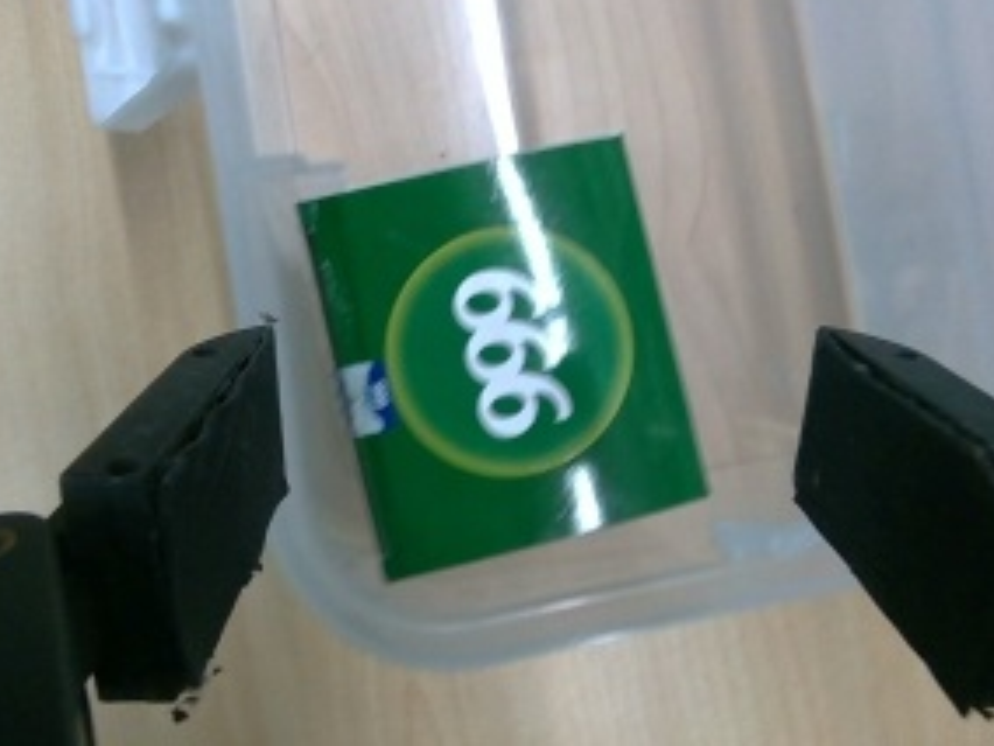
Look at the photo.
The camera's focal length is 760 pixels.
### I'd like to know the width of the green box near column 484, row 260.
Probably around 73 mm.

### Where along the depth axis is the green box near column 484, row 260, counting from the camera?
Estimated at 169 mm.

